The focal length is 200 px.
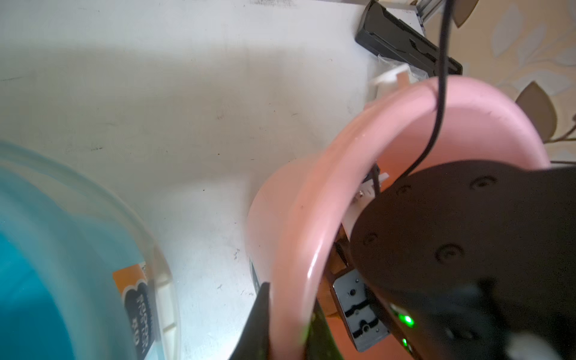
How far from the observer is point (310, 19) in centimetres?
37.1

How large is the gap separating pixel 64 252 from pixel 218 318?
0.698 feet

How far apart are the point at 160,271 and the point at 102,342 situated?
0.080 m

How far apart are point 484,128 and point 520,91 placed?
0.527 meters

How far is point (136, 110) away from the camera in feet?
0.833

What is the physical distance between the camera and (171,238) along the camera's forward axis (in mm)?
238

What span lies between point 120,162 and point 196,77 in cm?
14.3

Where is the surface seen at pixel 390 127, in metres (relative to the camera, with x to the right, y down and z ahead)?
(0.035, -0.017, 0.068)

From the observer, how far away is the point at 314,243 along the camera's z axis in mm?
61

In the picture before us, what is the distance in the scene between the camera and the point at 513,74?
0.423 metres

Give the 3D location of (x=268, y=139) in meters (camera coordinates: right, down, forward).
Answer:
(-0.028, -0.055, 0.300)

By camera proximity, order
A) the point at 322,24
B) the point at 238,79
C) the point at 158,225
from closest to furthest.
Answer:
1. the point at 158,225
2. the point at 238,79
3. the point at 322,24

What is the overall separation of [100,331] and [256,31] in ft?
1.250

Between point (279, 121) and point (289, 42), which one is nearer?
point (279, 121)

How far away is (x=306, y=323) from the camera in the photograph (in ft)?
0.207

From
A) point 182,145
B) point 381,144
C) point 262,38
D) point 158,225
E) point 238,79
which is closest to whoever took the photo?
point 381,144

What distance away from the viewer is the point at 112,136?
24.0cm

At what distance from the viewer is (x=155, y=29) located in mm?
282

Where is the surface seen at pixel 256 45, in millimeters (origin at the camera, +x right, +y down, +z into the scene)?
(-49, -203, 326)

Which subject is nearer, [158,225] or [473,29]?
[158,225]

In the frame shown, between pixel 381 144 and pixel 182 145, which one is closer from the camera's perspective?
pixel 381 144

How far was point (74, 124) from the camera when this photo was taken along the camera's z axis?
231mm

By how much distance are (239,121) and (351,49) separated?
0.266m
